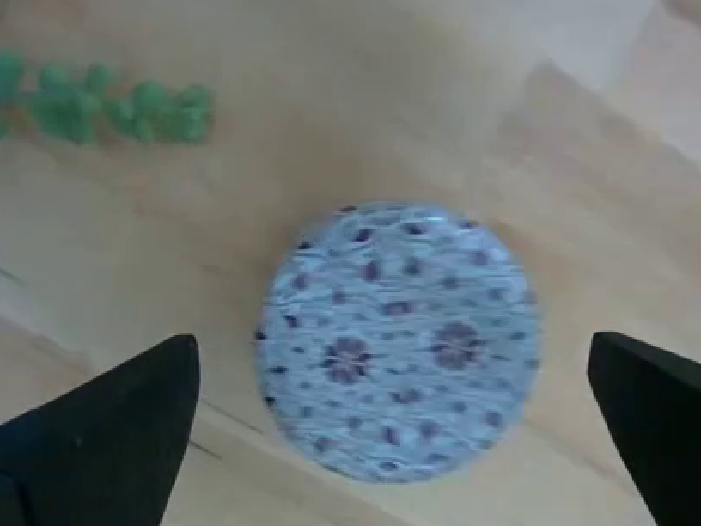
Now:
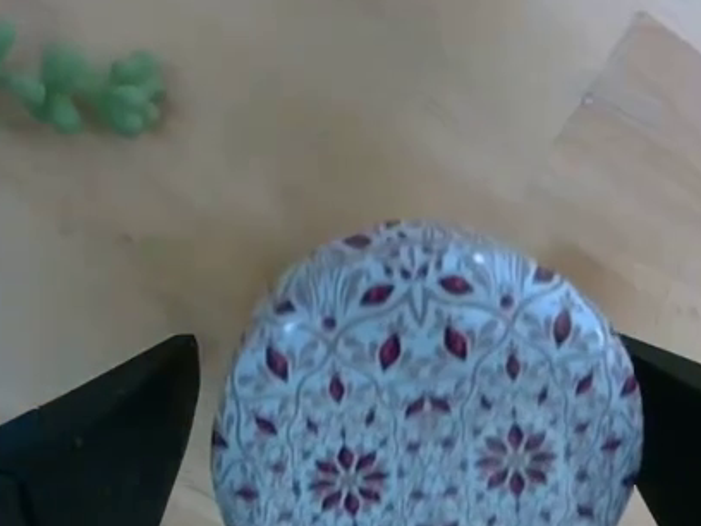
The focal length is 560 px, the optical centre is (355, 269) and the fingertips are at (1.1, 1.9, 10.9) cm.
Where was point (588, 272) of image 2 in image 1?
[518, 244]
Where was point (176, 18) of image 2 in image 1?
[223, 61]
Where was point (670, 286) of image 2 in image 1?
[580, 255]
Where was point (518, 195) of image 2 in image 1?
[464, 187]
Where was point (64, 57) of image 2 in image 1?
[149, 88]
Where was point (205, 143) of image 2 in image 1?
[240, 150]
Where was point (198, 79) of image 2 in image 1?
[237, 105]
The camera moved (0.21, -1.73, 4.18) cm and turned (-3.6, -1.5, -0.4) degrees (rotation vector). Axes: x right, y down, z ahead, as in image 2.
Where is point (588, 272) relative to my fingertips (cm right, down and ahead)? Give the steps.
In image 1: (518, 244)
Lens distortion: small
Corrected for the turn = (518, 244) rotated by (3.6, 1.5, 0.4) degrees = (535, 209)
Parallax in y = 209 − 272 = -63 px
Pixels from centre = 209 − 269 = -60 px
Depth = (focal length × move down − pixels from centre × move ahead) / parallax = (560 × (-1.73) − (-60) × 4.18) / (-63) = (-968.8 − (-250.8)) / (-63) = -718 / (-63) = 11.4 cm
Right of the camera = (x − centre x) × depth / focal length = (588 − 355) × 11.4 / 560 = 4.7 cm
Down from the camera = (y − centre y) × depth / focal length = (272 − 269) × 11.4 / 560 = 0.1 cm
Offset = (right, down, depth) − fingertips = (4.7, 0.1, 11.4) − (1.1, 1.9, 10.9) = (3.6, -1.8, 0.5) cm
Is that point where the fingertips would close? maybe
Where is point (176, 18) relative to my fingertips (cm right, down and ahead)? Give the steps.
In image 1: (223, 61)
Lens distortion: small
Corrected for the turn = (223, 61) rotated by (3.6, 1.5, 0.4) degrees = (237, 20)
Parallax in x = 237 − 176 = 61 px
Pixels from centre = 237 − 355 = -118 px
Depth = (focal length × move right − pixels from centre × move ahead) / parallax = (560 × 0.21 − (-118) × 4.18) / 61 = (117.6 − (-493.24)) / 61 = 610.84 / 61 = 10.0 cm
Right of the camera = (x − centre x) × depth / focal length = (176 − 355) × 10.0 / 560 = -3.2 cm
Down from the camera = (y − centre y) × depth / focal length = (18 − 269) × 10.0 / 560 = -4.5 cm
Offset = (right, down, depth) − fingertips = (-3.2, -4.5, 10.0) − (1.1, 1.9, 10.9) = (-4.3, -6.4, -0.9) cm
Is that point where the fingertips would close? no
